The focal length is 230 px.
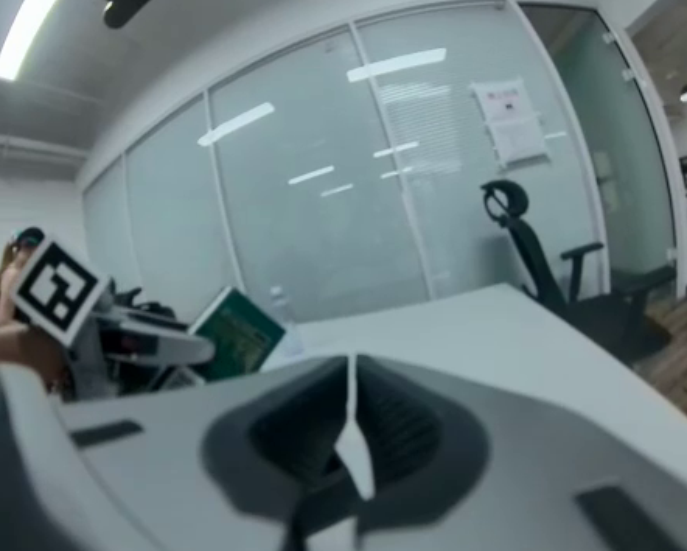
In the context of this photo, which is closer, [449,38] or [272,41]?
[449,38]

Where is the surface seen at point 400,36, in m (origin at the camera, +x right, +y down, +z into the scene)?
(0.324, -1.371, 0.923)

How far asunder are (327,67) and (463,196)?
3.570 ft

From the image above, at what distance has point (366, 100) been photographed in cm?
105.3

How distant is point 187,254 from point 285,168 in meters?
0.96

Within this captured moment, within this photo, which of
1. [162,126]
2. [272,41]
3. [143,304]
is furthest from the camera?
[162,126]

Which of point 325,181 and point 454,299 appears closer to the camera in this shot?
point 454,299

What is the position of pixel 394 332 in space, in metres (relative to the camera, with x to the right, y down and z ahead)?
(0.163, 0.186, 0.748)

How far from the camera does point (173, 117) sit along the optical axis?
1353mm

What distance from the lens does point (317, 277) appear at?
1.31 m

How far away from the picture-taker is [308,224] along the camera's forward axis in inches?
49.58

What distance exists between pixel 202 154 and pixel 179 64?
1.02 meters

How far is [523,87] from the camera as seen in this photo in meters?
0.83

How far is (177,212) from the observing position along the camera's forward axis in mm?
1467

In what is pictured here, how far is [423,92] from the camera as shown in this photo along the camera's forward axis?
38.54 inches

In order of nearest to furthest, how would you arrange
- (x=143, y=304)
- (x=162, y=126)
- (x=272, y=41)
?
1. (x=143, y=304)
2. (x=272, y=41)
3. (x=162, y=126)

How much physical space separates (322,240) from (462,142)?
0.91 metres

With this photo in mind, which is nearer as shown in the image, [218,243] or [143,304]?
[143,304]

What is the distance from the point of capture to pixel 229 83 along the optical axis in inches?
47.32

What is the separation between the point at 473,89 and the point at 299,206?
3.829ft

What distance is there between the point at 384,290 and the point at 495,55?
1.51 meters

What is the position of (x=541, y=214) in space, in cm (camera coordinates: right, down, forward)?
(104.2, -29.5, 97.0)

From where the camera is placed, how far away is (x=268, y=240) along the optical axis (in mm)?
1334
